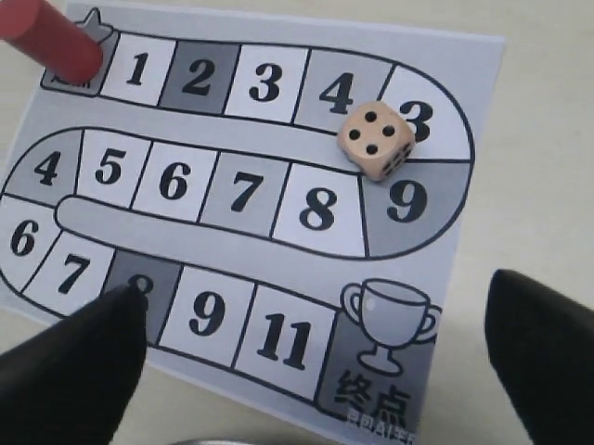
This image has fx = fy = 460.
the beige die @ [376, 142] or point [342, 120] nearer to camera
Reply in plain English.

Closer: the beige die @ [376, 142]

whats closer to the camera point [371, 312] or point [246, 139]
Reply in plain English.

Point [371, 312] is nearer.

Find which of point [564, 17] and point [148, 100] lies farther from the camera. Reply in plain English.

Point [148, 100], it's more distant.

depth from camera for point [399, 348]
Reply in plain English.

That's 22 centimeters.

